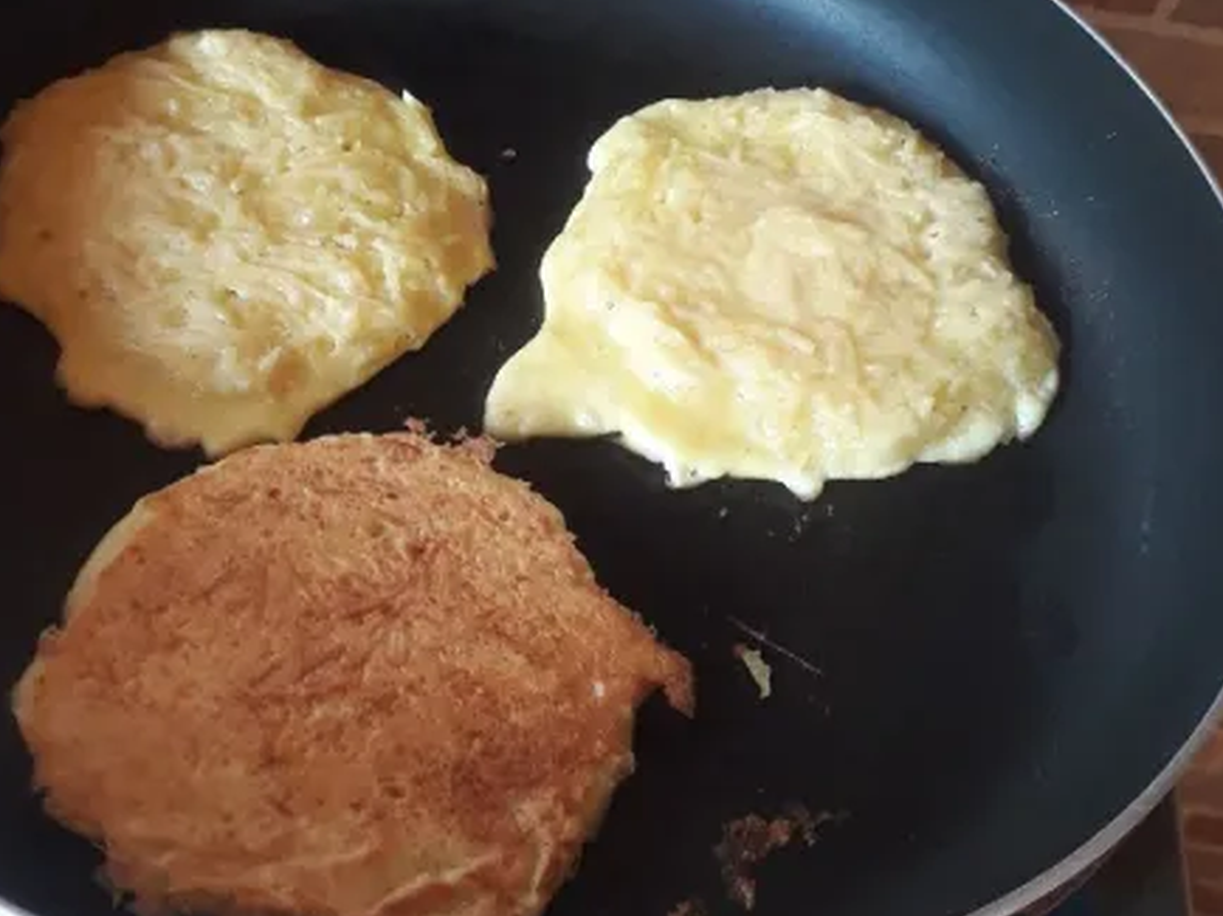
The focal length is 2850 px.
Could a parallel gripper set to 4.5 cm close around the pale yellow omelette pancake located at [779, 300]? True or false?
False.
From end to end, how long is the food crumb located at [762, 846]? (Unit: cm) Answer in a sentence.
That's around 1.7 cm.
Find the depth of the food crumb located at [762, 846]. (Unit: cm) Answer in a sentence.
The camera is 43.1 cm from the food crumb located at [762, 846].
